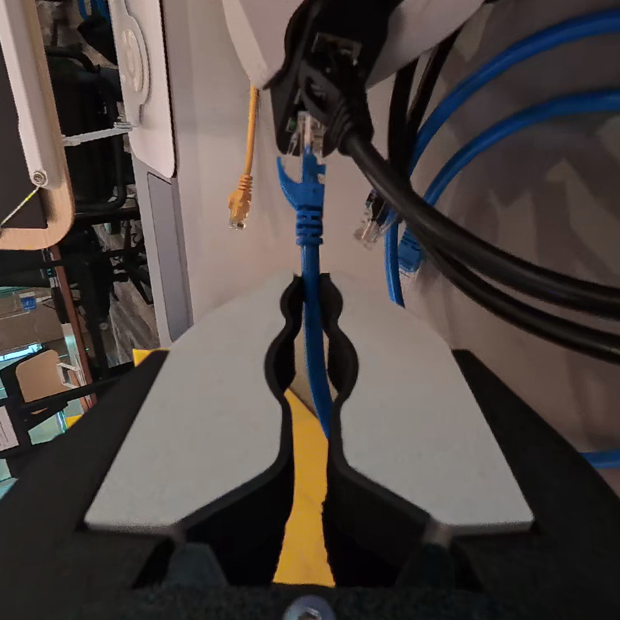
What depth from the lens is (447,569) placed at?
0.057 meters

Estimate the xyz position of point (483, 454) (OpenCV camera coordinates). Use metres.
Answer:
(0.028, 0.023, 0.072)

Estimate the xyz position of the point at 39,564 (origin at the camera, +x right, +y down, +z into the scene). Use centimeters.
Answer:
(-3.5, 3.3, 5.9)

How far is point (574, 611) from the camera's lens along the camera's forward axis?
53mm

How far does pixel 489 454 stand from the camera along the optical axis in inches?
2.83

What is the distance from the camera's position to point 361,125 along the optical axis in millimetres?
111

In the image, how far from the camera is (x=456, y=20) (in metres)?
0.126

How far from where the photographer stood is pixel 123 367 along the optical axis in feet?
9.546

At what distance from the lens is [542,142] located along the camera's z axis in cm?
16.8

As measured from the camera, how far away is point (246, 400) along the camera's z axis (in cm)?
8.3

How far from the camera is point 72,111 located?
156.2cm
